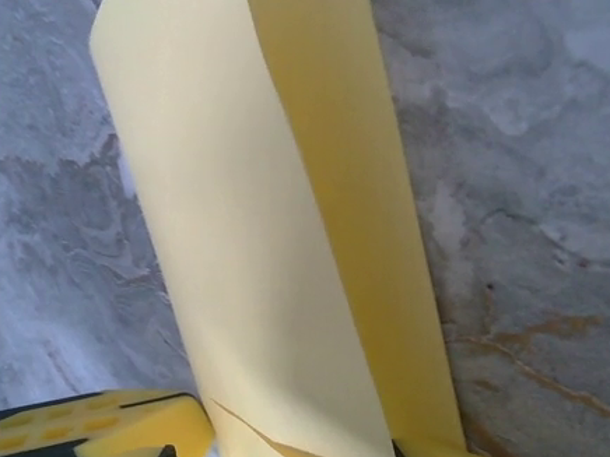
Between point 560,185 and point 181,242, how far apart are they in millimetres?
91

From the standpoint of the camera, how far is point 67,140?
19.1 cm

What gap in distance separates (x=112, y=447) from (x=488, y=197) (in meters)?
0.11

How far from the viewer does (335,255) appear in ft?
0.29

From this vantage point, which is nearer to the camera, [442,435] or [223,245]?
[442,435]

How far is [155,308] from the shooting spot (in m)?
0.17

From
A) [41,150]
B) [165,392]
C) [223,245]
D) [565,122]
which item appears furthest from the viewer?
[41,150]

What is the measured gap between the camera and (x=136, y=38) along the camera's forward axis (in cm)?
12.4

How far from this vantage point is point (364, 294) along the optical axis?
0.288 feet

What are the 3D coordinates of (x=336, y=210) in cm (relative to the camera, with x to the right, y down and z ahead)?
(0.5, -0.3, 8.8)

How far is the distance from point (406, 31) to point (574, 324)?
44 millimetres

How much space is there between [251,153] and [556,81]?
0.169ft

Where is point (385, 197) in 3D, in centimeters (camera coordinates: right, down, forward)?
(1.2, -0.5, 8.3)

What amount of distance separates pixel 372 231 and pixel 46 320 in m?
0.28

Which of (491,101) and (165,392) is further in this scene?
(165,392)

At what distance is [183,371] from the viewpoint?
0.17 m

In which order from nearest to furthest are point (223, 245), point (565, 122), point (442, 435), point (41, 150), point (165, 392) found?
point (565, 122) < point (442, 435) < point (223, 245) < point (165, 392) < point (41, 150)

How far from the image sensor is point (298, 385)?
0.344 ft

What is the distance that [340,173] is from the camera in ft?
0.28

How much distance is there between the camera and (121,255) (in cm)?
18.2

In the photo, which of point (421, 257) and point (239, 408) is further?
point (239, 408)

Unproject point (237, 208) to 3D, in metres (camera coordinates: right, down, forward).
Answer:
(-0.013, -0.004, 0.106)
